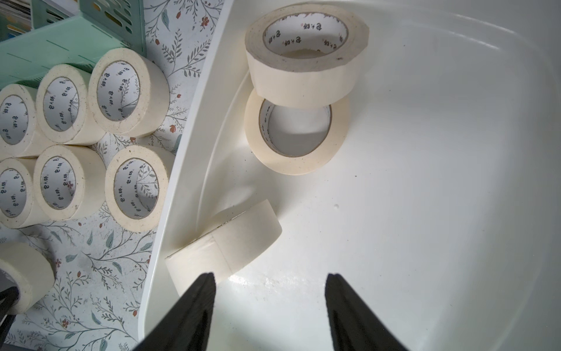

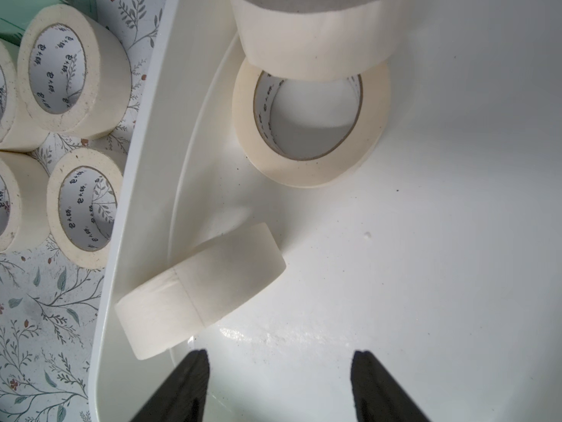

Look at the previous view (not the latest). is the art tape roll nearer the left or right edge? left
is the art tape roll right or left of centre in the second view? left
